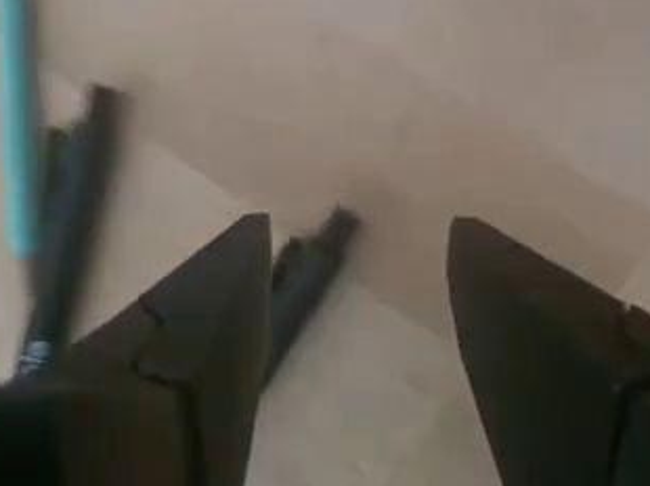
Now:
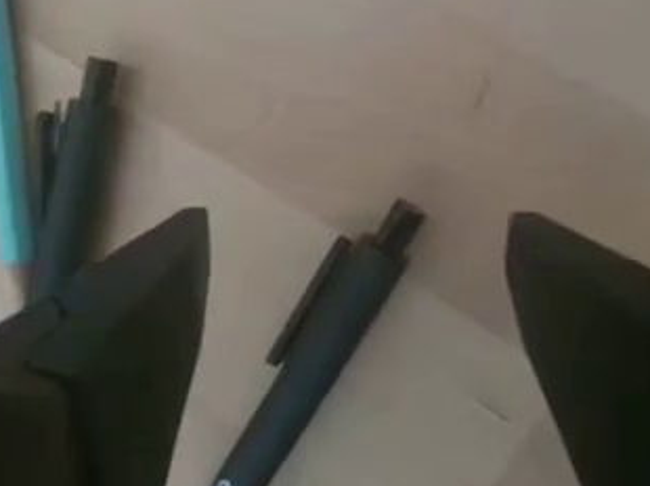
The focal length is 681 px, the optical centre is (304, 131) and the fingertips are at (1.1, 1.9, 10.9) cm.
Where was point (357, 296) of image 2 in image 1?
[302, 287]
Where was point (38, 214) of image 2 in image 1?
[44, 212]
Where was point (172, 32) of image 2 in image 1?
[160, 65]
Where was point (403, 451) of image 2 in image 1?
[341, 419]
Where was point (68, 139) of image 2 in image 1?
[73, 151]
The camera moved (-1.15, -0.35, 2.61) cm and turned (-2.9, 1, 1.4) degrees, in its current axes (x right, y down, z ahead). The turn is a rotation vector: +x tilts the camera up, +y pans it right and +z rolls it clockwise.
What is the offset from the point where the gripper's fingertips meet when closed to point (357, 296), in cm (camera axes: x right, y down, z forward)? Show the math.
Match in image 1: (302, 287)
Lens distortion: small
Without the rotation = (302, 287) rotated by (2.9, -1, -1.4) degrees = (294, 251)
Disparity in x = 294 - 357 = -63 px
Pixels from centre = 294 - 304 = -10 px
Depth = (focal length * move right - pixels from centre * move ahead) / disparity = (681 * (-1.15) - (-10) * 2.61) / (-63) = (-783.15 - (-26.1)) / (-63) = -757.05 / (-63) = 12.0 cm
Right of the camera = (x - centre x) * depth / focal length = (357 - 304) * 12.0 / 681 = 0.9 cm
Down from the camera = (y - centre y) * depth / focal length = (296 - 131) * 12.0 / 681 = 2.9 cm
Offset = (right, down, depth) - fingertips = (0.9, 2.9, 12.0) - (1.1, 1.9, 10.9) = (-0.2, 1.0, 1.1) cm
Is that point where the fingertips would close? maybe
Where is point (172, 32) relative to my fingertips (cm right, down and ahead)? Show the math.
Match in image 1: (160, 65)
Lens distortion: small
Without the rotation = (160, 65) rotated by (2.9, -1, -1.4) degrees = (145, 33)
Disparity in x = 145 - 172 = -27 px
Pixels from centre = 145 - 304 = -159 px
Depth = (focal length * move right - pixels from centre * move ahead) / disparity = (681 * (-1.15) - (-159) * 2.61) / (-27) = (-783.15 - (-414.99)) / (-27) = -368.16 / (-27) = 13.6 cm
Right of the camera = (x - centre x) * depth / focal length = (172 - 304) * 13.6 / 681 = -2.6 cm
Down from the camera = (y - centre y) * depth / focal length = (32 - 131) * 13.6 / 681 = -2.0 cm
Offset = (right, down, depth) - fingertips = (-2.6, -2.0, 13.6) - (1.1, 1.9, 10.9) = (-3.7, -3.9, 2.7) cm
Is that point where the fingertips would close? no
